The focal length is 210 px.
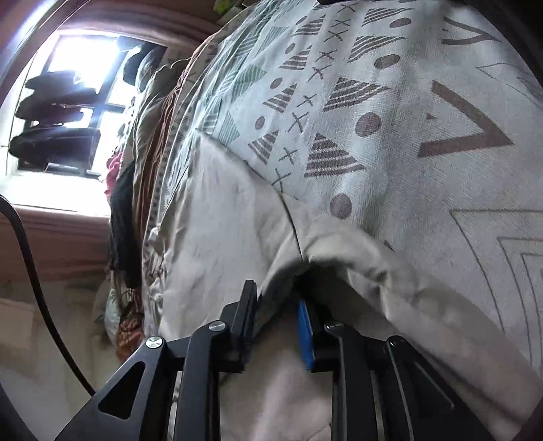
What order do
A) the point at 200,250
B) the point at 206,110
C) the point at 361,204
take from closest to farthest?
the point at 361,204, the point at 200,250, the point at 206,110

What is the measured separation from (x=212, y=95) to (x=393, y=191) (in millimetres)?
338

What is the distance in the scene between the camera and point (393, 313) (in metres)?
0.062

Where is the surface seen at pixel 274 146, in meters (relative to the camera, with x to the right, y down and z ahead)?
(0.000, -0.064, 0.144)

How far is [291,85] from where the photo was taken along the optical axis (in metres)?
0.134

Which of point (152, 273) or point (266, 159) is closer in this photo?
point (266, 159)

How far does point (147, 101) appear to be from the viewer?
0.663 meters

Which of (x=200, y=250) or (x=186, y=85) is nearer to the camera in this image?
(x=200, y=250)

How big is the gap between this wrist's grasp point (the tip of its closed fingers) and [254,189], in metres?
0.071

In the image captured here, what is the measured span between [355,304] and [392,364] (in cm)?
3.6

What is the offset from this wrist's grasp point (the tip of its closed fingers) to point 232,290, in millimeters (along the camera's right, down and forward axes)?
(-35, 11, 39)

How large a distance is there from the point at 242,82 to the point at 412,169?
0.232m

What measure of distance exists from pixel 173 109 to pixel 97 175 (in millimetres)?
1915

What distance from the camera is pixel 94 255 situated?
3.806 ft

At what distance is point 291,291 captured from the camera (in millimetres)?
107

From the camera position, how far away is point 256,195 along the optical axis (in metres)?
0.143

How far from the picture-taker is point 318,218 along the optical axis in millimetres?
104

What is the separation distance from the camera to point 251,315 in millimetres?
92

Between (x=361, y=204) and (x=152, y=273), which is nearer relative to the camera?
(x=361, y=204)

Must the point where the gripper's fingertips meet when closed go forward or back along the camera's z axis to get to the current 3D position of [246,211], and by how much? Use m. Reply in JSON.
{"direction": "forward", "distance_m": 0.026}

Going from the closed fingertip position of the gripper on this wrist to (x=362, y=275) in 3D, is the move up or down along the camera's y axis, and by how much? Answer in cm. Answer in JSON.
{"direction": "up", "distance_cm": 2.1}

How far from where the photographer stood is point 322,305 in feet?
0.301

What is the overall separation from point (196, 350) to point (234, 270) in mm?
107

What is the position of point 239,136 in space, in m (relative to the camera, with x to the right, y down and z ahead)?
(-0.033, -0.095, 0.187)

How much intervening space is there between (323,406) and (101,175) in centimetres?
250.8

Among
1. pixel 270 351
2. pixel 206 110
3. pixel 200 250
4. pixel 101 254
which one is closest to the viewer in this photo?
pixel 270 351

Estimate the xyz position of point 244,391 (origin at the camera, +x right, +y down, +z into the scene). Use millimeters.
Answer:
(-25, 134, 140)
